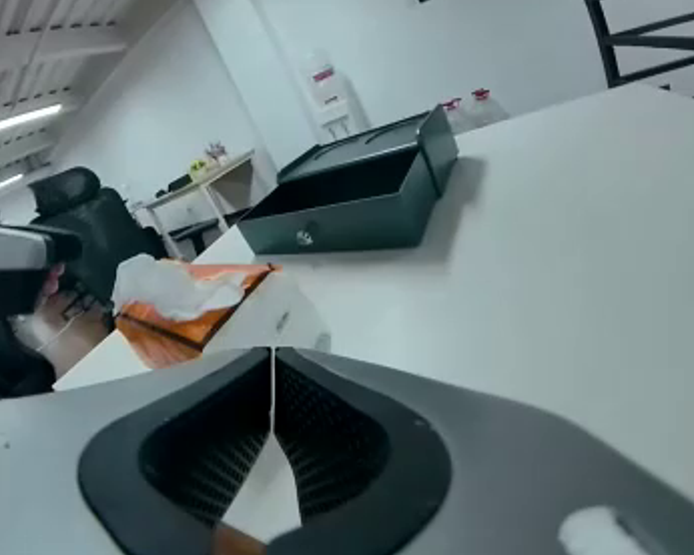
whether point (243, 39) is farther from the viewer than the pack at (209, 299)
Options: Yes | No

Yes

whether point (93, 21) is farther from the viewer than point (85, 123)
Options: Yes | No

No

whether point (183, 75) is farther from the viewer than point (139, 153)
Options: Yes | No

No

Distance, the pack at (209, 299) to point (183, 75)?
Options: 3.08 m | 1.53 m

3.08 m

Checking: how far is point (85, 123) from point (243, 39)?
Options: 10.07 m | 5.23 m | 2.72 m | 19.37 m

2.72 m

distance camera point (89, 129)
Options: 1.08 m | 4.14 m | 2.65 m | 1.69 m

2.65 m

